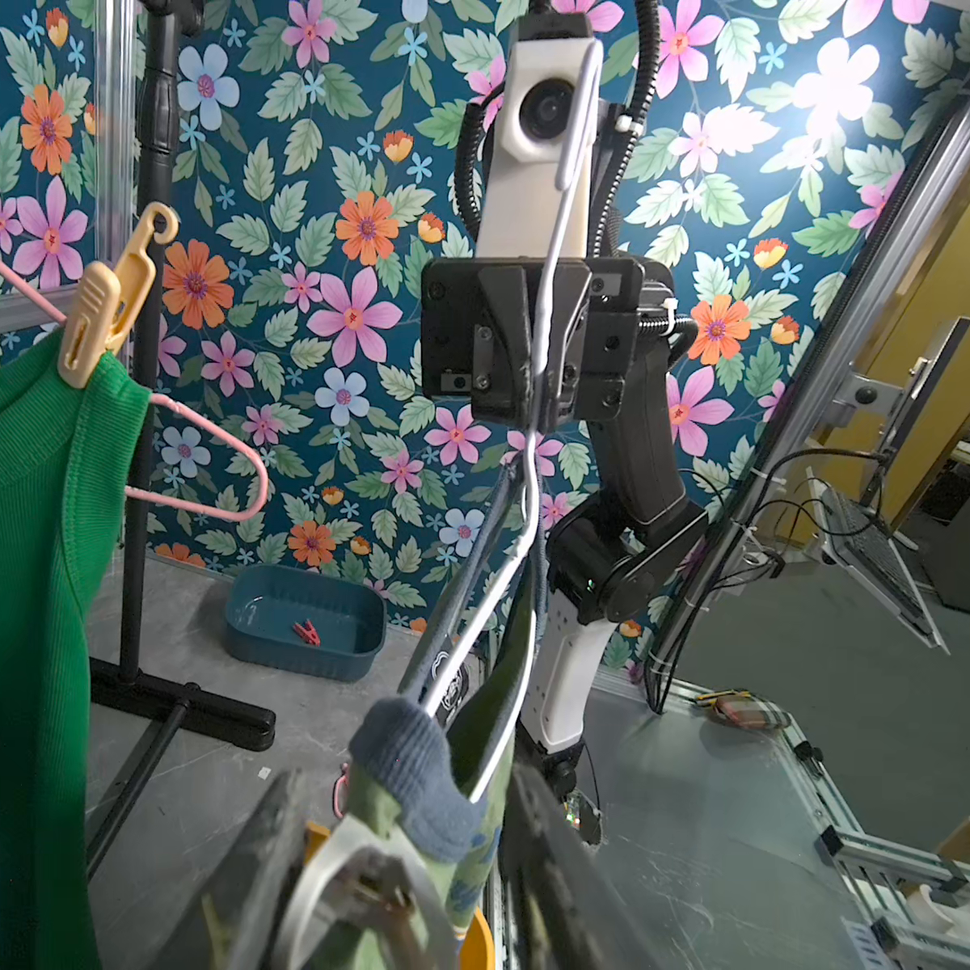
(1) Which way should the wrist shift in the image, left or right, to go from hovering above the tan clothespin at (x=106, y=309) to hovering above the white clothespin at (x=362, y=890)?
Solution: right
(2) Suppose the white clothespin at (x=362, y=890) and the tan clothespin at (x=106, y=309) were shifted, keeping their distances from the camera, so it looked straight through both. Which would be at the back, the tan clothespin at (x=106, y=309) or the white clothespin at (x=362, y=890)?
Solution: the tan clothespin
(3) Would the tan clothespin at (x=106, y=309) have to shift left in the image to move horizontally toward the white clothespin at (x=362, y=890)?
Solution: no
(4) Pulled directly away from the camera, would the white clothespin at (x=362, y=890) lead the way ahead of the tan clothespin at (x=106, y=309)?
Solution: no
